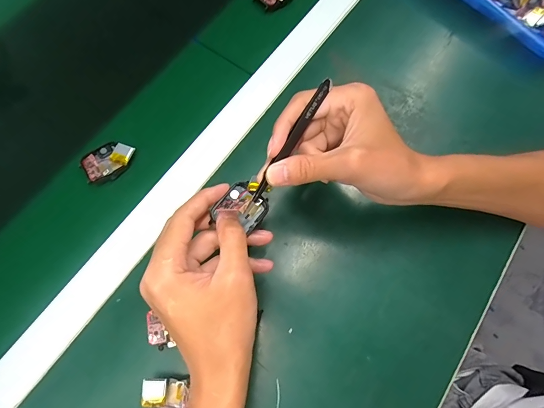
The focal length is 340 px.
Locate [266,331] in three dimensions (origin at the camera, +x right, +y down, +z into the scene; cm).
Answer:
(-0.5, 11.8, 31.2)

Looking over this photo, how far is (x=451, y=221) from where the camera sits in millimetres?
331

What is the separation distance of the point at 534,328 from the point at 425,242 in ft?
3.076

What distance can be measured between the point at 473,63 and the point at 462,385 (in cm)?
42.3

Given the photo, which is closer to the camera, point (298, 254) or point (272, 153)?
point (272, 153)

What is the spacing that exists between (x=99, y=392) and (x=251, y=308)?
179mm

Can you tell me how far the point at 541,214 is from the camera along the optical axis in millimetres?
316

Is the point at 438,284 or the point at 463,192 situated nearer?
the point at 463,192

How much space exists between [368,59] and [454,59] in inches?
4.46

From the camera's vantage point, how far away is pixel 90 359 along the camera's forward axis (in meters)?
0.305

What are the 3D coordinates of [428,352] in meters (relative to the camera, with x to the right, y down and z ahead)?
(0.145, 0.138, 0.311)

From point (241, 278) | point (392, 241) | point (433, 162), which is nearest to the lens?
point (241, 278)

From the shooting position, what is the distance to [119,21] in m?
0.989

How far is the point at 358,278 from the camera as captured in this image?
332 mm

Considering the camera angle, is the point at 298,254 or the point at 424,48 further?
the point at 424,48

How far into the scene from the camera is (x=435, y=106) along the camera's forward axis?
0.394 metres

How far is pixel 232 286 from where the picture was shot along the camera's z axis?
23.0 centimetres

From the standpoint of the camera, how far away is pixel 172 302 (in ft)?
0.727

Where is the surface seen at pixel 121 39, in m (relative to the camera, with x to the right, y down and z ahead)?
(-0.458, -0.504, 1.028)

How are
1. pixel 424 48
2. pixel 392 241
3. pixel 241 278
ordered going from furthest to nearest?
pixel 424 48, pixel 392 241, pixel 241 278

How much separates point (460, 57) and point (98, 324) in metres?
0.515

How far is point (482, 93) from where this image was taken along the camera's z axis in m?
0.404

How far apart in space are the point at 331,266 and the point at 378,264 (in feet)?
0.154
